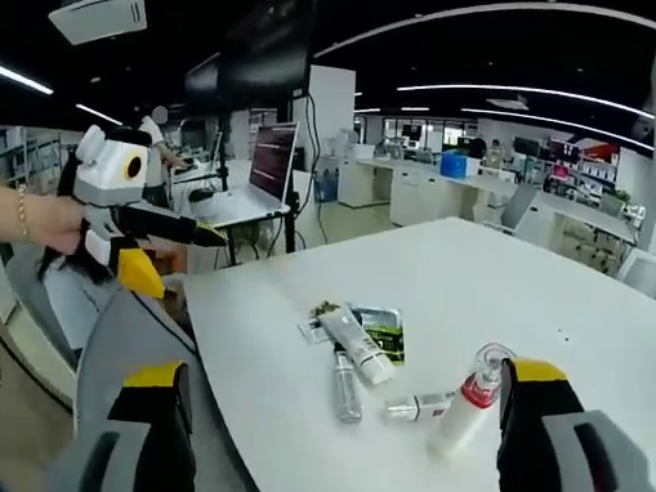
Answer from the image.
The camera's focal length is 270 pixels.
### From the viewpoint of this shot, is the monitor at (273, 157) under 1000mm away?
yep

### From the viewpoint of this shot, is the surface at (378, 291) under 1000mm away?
yep

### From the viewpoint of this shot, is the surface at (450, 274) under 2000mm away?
yep

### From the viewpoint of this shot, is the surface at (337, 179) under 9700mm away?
yep

